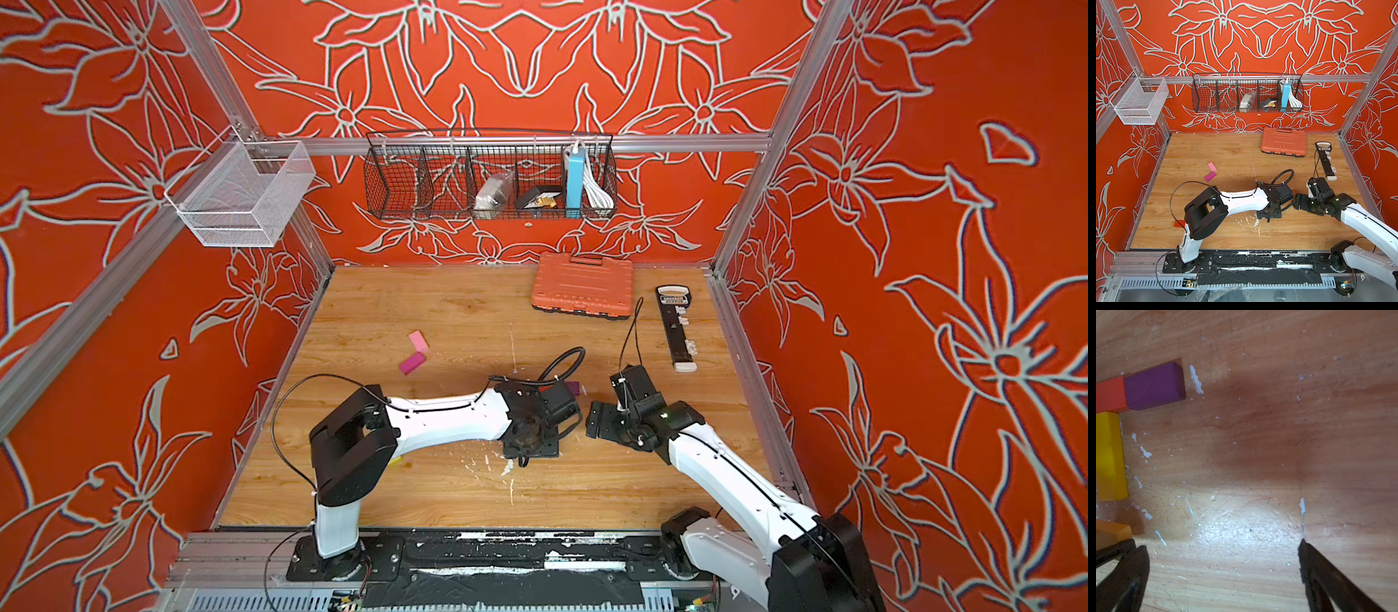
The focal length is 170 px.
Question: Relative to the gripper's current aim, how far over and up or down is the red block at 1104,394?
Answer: Needs 12.8 cm left and 6.3 cm up to point at the red block at 1104,394.

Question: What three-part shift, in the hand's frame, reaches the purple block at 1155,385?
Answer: Head 6.6 cm left, 7.3 cm up and 10.7 cm forward.

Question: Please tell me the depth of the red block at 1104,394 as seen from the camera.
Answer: Approximately 17.9 cm.

